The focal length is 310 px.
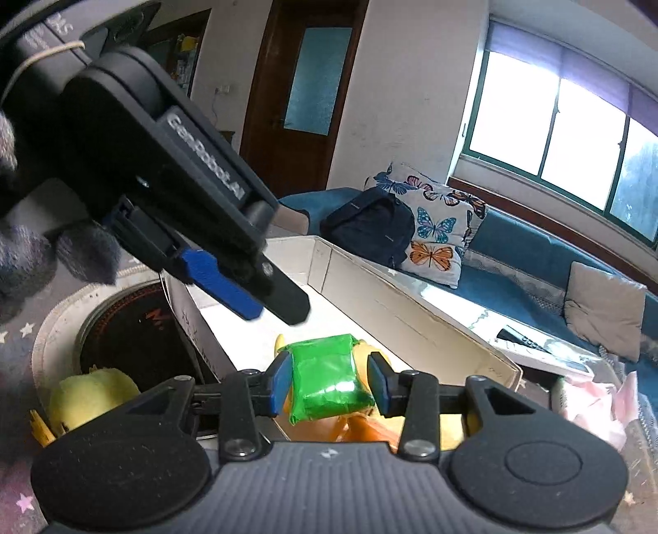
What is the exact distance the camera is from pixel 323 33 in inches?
69.97

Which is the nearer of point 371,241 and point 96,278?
point 96,278

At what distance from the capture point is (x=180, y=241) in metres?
0.145

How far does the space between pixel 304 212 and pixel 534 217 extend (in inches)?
57.97

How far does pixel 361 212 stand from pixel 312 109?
1.328 m

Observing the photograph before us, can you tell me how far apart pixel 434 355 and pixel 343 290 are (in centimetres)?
12.8

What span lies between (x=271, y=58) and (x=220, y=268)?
2445 mm

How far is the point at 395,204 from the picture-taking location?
128.5cm

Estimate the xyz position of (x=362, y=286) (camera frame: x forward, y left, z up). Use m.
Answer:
(0.322, -0.035, -0.002)

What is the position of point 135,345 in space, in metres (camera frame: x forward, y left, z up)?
(0.238, 0.180, -0.057)

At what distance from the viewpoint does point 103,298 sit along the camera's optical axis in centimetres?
27.8

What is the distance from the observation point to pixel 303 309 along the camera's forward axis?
5.39 inches

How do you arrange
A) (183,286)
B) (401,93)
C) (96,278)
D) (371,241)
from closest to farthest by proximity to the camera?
1. (96,278)
2. (183,286)
3. (371,241)
4. (401,93)

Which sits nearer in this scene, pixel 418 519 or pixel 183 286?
pixel 418 519

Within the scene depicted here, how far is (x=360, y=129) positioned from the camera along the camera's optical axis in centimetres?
174.3

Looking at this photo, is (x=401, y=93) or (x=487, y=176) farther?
(x=487, y=176)

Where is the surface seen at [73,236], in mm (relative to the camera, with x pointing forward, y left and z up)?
(78, 90, 17)

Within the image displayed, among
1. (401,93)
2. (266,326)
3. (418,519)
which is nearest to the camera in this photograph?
(418,519)

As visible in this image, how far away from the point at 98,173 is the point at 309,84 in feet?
8.039

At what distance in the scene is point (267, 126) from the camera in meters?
2.152

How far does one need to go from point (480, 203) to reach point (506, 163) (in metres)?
0.966

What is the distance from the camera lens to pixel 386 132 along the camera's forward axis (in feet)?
5.530

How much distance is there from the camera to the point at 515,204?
1.657 meters
